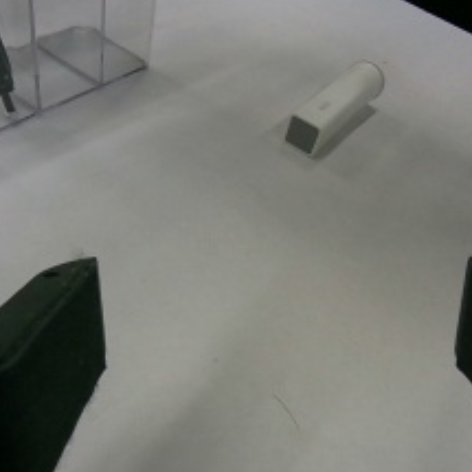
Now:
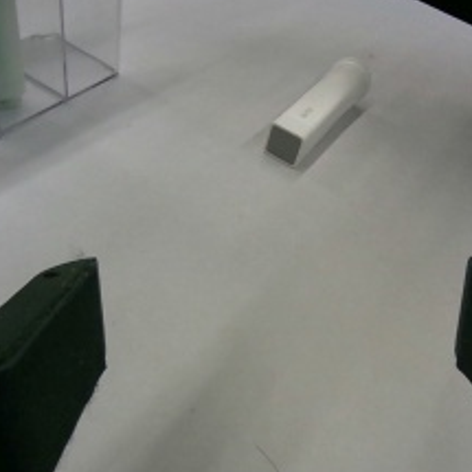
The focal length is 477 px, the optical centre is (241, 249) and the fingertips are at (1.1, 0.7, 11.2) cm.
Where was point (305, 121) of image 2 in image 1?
[323, 113]
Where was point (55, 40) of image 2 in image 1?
[93, 32]
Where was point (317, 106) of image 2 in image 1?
[334, 101]
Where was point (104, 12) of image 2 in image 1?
[137, 9]
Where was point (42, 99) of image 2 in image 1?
[79, 85]
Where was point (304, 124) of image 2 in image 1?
[321, 116]
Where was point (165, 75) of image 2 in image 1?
[192, 70]
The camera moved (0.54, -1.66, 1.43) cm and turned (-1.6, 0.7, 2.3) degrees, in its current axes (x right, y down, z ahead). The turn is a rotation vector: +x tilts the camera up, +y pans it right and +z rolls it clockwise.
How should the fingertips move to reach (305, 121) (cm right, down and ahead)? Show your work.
Same point in image 1: (323, 113)
Lens distortion: small
With the camera's turn undone = (323, 113) rotated by (1.6, -0.7, -2.3) degrees = (312, 96)
Parallax in y = 96 - 121 = -25 px
Pixels from centre = 96 - 249 = -153 px
Depth = (focal length × move down - pixels from centre × move ahead) / parallax = (477 × (-1.66) - (-153) × 1.43) / (-25) = (-791.82 - (-218.79)) / (-25) = -573.03 / (-25) = 22.9 cm
Right of the camera = (x - centre x) × depth / focal length = (305 - 241) × 22.9 / 477 = 3.1 cm
Down from the camera = (y - centre y) × depth / focal length = (121 - 249) × 22.9 / 477 = -6.1 cm
From the fingertips = (right, down, depth) - fingertips = (3.1, -6.1, 22.9) - (1.1, 0.7, 11.2) = (2.0, -6.8, 11.7) cm
Between the fingers? no
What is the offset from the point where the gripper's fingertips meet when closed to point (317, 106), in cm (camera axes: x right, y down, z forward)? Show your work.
Same point in image 1: (334, 101)
Lens distortion: small
With the camera's turn undone = (334, 101) rotated by (1.6, -0.7, -2.3) degrees = (322, 83)
Parallax in y = 83 - 106 = -23 px
Pixels from centre = 83 - 249 = -166 px
Depth = (focal length × move down - pixels from centre × move ahead) / parallax = (477 × (-1.66) - (-166) × 1.43) / (-23) = (-791.82 - (-237.38)) / (-23) = -554.44 / (-23) = 24.1 cm
Right of the camera = (x - centre x) × depth / focal length = (317 - 241) × 24.1 / 477 = 3.8 cm
Down from the camera = (y - centre y) × depth / focal length = (106 - 249) × 24.1 / 477 = -7.2 cm
From the fingertips = (right, down, depth) - fingertips = (3.8, -7.2, 24.1) - (1.1, 0.7, 11.2) = (2.7, -7.9, 12.9) cm
Between the fingers? no
